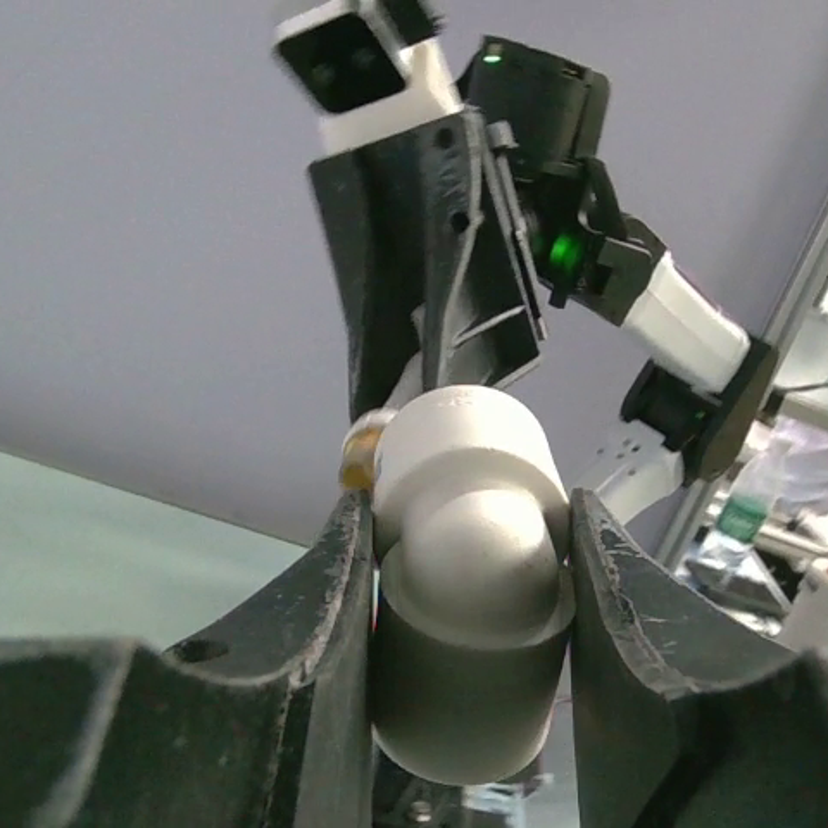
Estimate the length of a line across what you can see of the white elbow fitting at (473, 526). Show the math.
Physical size ≈ 7.2 cm
Edge pixels: (468, 784), (476, 387)
Size in pixels = √((476 − 468)² + (784 − 387)²) = 397 px
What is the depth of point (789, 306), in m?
0.792
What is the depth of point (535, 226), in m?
0.384
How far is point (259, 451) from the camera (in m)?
0.856
